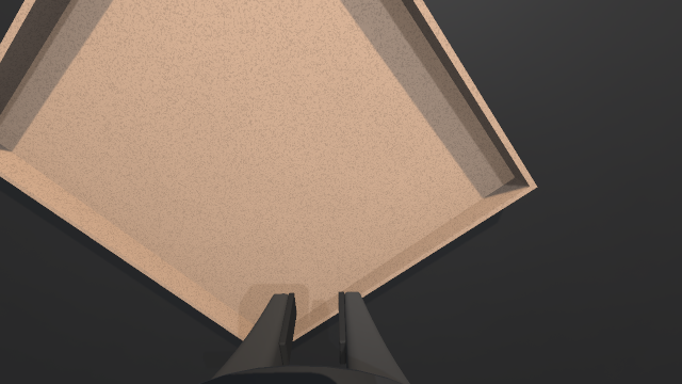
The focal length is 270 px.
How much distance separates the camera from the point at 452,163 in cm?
18.7

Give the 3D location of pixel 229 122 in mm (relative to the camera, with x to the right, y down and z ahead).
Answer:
(-73, -46, 176)

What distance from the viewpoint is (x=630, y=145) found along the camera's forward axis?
0.18 meters

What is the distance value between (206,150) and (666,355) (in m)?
0.48

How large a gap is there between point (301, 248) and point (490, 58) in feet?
0.61

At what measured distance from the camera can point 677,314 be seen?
9.85 inches

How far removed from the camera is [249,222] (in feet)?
0.68

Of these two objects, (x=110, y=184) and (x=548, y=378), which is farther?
(x=548, y=378)

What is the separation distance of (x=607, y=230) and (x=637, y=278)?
0.220 feet

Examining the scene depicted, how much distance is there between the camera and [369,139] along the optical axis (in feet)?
0.59

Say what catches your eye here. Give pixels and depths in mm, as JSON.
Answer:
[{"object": "tray", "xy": [252, 143], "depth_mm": 182}]

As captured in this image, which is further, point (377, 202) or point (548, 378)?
point (548, 378)

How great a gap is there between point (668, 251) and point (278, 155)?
32.4 cm

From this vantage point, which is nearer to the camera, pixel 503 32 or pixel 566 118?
pixel 503 32

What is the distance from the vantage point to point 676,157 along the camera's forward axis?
188 millimetres

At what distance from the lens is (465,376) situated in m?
0.29

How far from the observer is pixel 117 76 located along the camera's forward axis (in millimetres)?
165

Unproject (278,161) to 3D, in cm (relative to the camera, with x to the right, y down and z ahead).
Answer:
(-4.4, -2.1, 18.7)
